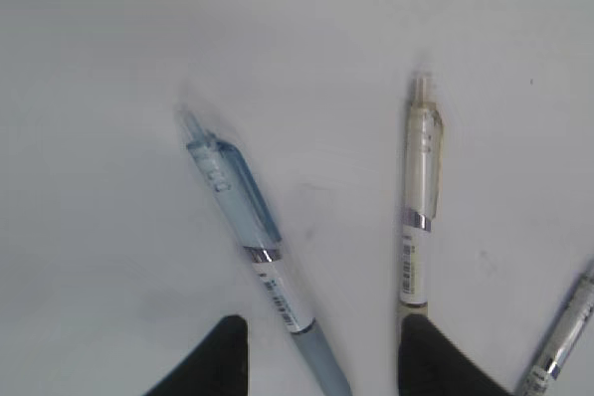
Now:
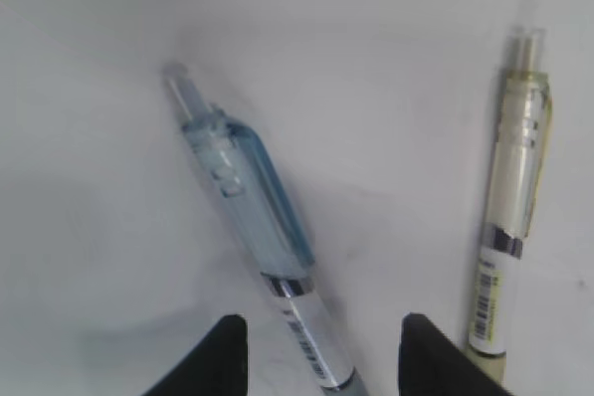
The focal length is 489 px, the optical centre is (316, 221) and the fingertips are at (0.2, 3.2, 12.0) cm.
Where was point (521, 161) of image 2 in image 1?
[423, 162]
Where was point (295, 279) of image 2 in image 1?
[267, 250]
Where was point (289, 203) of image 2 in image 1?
[261, 196]
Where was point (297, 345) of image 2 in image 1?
[271, 300]
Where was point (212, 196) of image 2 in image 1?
[207, 193]
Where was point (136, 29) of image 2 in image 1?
[154, 81]
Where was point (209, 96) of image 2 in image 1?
[205, 124]
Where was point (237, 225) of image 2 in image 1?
[225, 212]
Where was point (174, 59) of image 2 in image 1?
[181, 100]
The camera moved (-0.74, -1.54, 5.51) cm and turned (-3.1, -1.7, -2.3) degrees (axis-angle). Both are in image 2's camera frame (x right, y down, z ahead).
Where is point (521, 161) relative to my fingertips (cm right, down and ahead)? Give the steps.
In image 1: (423, 162)
Lens distortion: small
Corrected for the turn = (423, 162) rotated by (3.1, 1.7, 2.3) degrees = (442, 139)
Shift in x = 442 - 521 = -79 px
Pixels from centre = 442 - 316 = 126 px
Depth = (focal length · move right - pixels from centre · move ahead) / shift = (489 · (-0.74) - 126 · 5.51) / (-79) = (-361.86 - 694.26) / (-79) = -1056.12 / (-79) = 13.4 cm
Right of the camera = (x - centre x) · depth / focal length = (521 - 316) · 13.4 / 489 = 5.6 cm
Down from the camera = (y - centre y) · depth / focal length = (161 - 221) · 13.4 / 489 = -1.6 cm
From the fingertips = (right, down, depth) - fingertips = (5.6, -1.6, 13.4) - (0.2, 3.2, 12.0) = (5.4, -4.8, 1.4) cm
Between the fingers? no
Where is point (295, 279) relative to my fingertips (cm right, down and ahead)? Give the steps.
In image 1: (267, 250)
Lens distortion: small
Corrected for the turn = (267, 250) rotated by (3.1, 1.7, 2.3) degrees = (281, 222)
Shift in y = 222 - 279 = -57 px
Pixels from centre = 222 - 221 = 1 px
Depth = (focal length · move down - pixels from centre · move ahead) / shift = (489 · (-1.54) - 1 · 5.51) / (-57) = (-753.06 - 5.51) / (-57) = -758.57 / (-57) = 13.3 cm
Right of the camera = (x - centre x) · depth / focal length = (295 - 316) · 13.3 / 489 = -0.6 cm
Down from the camera = (y - centre y) · depth / focal length = (279 - 221) · 13.3 / 489 = 1.6 cm
From the fingertips = (right, down, depth) - fingertips = (-0.6, 1.6, 13.3) - (0.2, 3.2, 12.0) = (-0.8, -1.6, 1.3) cm
Between the fingers? no
